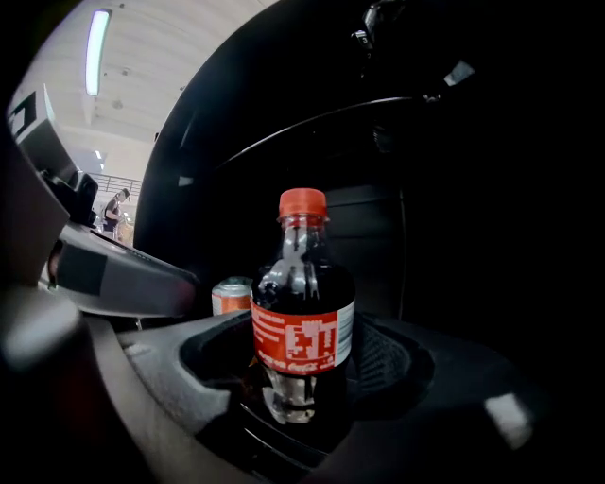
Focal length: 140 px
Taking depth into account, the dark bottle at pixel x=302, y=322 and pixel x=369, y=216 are 280 mm apart.
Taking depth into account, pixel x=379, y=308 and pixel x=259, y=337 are 279 mm apart.
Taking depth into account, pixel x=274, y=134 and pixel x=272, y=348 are 162 mm apart.
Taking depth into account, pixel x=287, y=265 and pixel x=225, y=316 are 48 mm apart.
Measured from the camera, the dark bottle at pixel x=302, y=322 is 54 mm away.
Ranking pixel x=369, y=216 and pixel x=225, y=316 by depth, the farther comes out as pixel x=369, y=216.
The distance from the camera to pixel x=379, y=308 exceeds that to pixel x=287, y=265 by 190 mm.
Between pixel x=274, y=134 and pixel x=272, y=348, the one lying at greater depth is pixel x=274, y=134.
